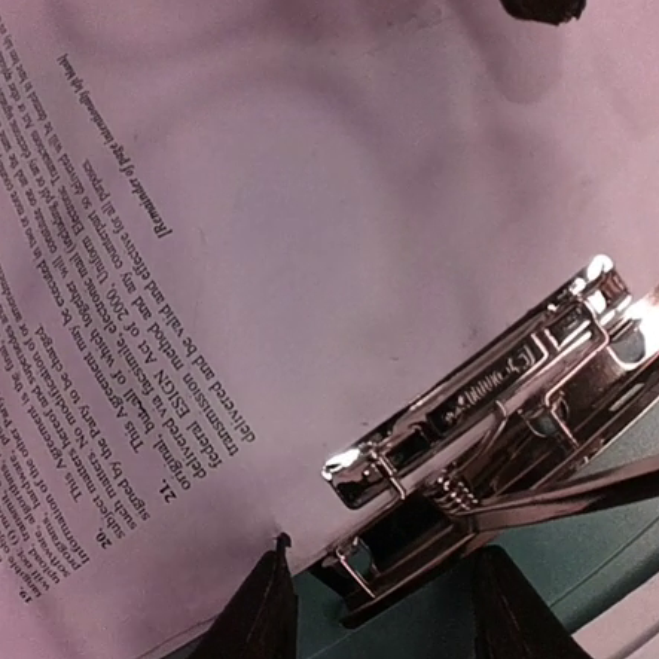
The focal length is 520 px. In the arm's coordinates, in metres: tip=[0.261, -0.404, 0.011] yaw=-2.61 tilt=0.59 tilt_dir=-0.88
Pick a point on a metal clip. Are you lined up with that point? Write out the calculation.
Metal clip: at (452, 472)
Spot straight below the gripper: (389, 570)
Offset right in the image: about 0.013 m
Offset up in the image: about 0.020 m
Image right, in the arm's axes = (cos(yaw), sin(yaw)) = (cos(-2.61), sin(-2.61)) = (-0.862, -0.507)
Image up, in the arm's axes = (-sin(yaw), cos(yaw)) = (0.507, -0.862)
Move = offset right * image right + offset up * image up = 0.013 * (-0.862, -0.507) + 0.020 * (0.507, -0.862) = (-0.001, -0.024) m
Goal = tip + move = (0.261, -0.404) + (-0.001, -0.024) = (0.260, -0.428) m
Distance to move = sqrt((-0.001)^2 + (-0.024)^2) = 0.024 m
Lined up (within 0.02 m)? 0.024 >= 0.02, so no
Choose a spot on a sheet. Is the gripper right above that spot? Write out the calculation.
Sheet: at (228, 197)
Spot straight below the gripper: (389, 570)
Offset right in the image: about -0.032 m
Offset up in the image: about 0.079 m
Image right, in the arm's axes = (cos(yaw), sin(yaw)) = (cos(-2.61), sin(-2.61)) = (-0.862, -0.507)
Image up, in the arm's axes = (-sin(yaw), cos(yaw)) = (0.507, -0.862)
Move = offset right * image right + offset up * image up = -0.032 * (-0.862, -0.507) + 0.079 * (0.507, -0.862) = (0.068, -0.052) m
Goal = tip + move = (0.261, -0.404) + (0.068, -0.052) = (0.329, -0.456) m
Distance to move = sqrt(0.068^2 + (-0.052)^2) = 0.086 m
Lined up (within 0.02 m)? 0.086 >= 0.02, so no
